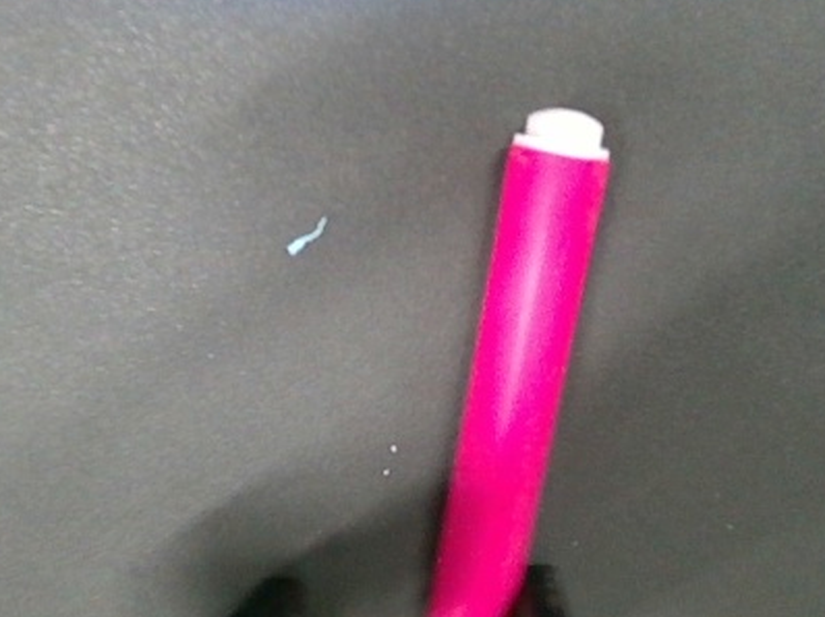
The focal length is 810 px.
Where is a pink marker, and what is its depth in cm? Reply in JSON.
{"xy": [558, 166], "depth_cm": 12.5}
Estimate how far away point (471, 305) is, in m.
0.142
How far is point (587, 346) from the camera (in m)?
0.146
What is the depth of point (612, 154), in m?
0.137
